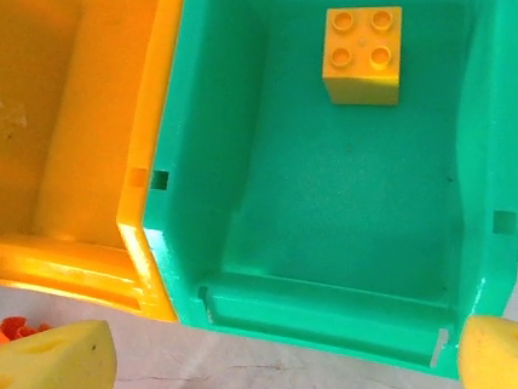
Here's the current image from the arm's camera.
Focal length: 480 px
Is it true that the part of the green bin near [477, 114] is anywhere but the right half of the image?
no
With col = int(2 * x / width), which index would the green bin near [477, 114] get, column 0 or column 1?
column 1
